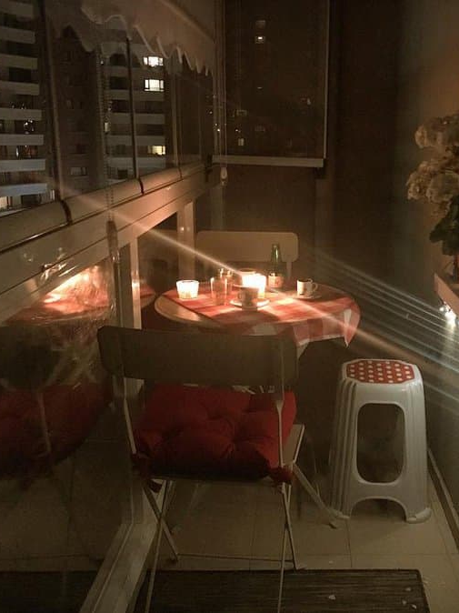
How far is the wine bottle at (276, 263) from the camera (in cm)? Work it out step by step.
Edge pixels: (278, 244), (273, 289)
Real size ≈ 23.4 cm
Apparent size = √((278 - 273)² + (289 - 244)²) = 45 px
Focal length ≈ 640 px
Depth = focal length · real size / apparent size = 640 · 23.4 / 45 = 332.8 cm
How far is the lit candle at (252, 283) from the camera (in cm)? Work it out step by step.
Edge pixels: (258, 272), (258, 298)
Real size ≈ 11.7 cm
Apparent size = 298 - 272 = 26 px
Depth = focal length · real size / apparent size = 640 · 11.7 / 26 = 288.0 cm
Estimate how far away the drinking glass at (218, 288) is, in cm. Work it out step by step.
Edge pixels: (219, 276), (219, 304)
Real size ≈ 12.8 cm
Apparent size = 304 - 276 = 28 px
Depth = focal length · real size / apparent size = 640 · 12.8 / 28 = 292.6 cm
